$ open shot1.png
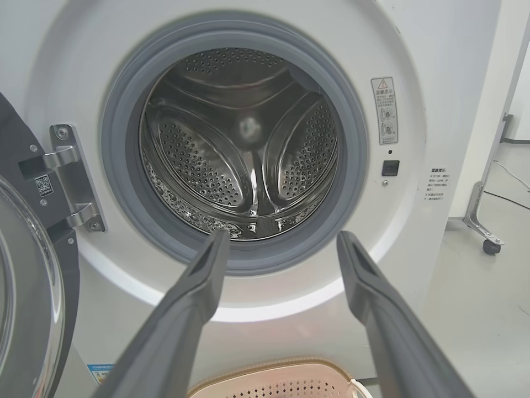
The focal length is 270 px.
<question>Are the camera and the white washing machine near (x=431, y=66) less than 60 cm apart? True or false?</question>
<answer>true</answer>
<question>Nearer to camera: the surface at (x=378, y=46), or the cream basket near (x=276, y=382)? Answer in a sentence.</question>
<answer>Between the surface at (x=378, y=46) and the cream basket near (x=276, y=382), the lens is nearest to the surface at (x=378, y=46).</answer>
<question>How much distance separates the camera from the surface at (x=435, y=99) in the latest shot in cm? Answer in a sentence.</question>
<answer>From where the picture was taken, the surface at (x=435, y=99) in the latest shot is about 27.1 cm away.</answer>
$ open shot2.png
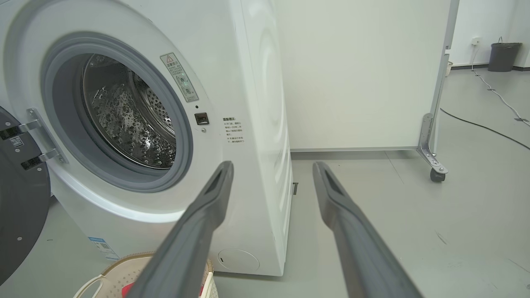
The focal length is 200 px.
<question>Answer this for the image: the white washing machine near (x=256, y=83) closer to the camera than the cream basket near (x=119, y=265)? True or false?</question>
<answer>true</answer>
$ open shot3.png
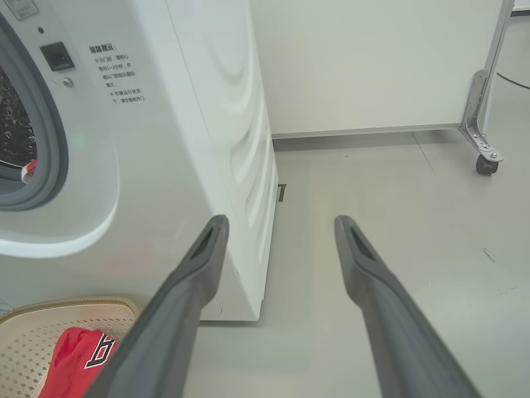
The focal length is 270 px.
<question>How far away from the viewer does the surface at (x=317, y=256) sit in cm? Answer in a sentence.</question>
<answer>Seen from the camera, the surface at (x=317, y=256) lies at a depth of 56.6 cm.</answer>
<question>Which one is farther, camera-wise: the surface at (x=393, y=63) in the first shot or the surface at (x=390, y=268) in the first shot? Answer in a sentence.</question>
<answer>Of the surface at (x=393, y=63) in the first shot and the surface at (x=390, y=268) in the first shot, the one sitting further away is the surface at (x=390, y=268) in the first shot.</answer>
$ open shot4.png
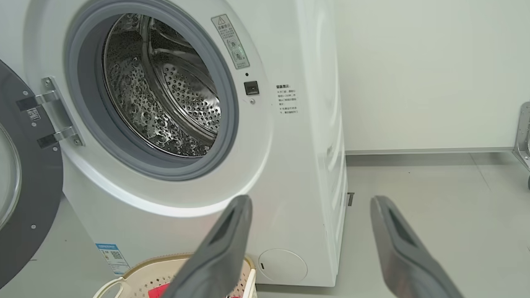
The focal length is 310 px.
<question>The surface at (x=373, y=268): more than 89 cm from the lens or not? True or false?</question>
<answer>false</answer>
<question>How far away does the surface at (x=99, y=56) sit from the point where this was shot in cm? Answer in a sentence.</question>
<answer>By my estimate, the surface at (x=99, y=56) is 58.9 cm from the camera.</answer>
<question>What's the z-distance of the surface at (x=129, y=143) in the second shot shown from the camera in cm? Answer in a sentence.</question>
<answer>Relative to the camera, the surface at (x=129, y=143) in the second shot shown sits at a depth of 56.0 cm.</answer>
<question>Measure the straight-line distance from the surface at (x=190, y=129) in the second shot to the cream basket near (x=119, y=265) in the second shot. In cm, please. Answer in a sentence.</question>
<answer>The distance of the surface at (x=190, y=129) in the second shot from the cream basket near (x=119, y=265) in the second shot is about 38.7 cm.</answer>
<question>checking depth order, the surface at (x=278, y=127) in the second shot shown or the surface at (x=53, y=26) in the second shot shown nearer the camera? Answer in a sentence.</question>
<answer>Of the two, the surface at (x=278, y=127) in the second shot shown and the surface at (x=53, y=26) in the second shot shown, the one nearest the camera is the surface at (x=53, y=26) in the second shot shown.</answer>
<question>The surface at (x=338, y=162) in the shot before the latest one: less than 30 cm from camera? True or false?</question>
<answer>false</answer>
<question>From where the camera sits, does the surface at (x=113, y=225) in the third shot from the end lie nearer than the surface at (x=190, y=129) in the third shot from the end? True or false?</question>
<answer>false</answer>
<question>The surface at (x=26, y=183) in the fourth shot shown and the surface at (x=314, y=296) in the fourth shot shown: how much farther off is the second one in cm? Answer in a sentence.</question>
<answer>Seen from the camera, the surface at (x=314, y=296) in the fourth shot shown lies further off than the surface at (x=26, y=183) in the fourth shot shown by about 7.9 cm.</answer>
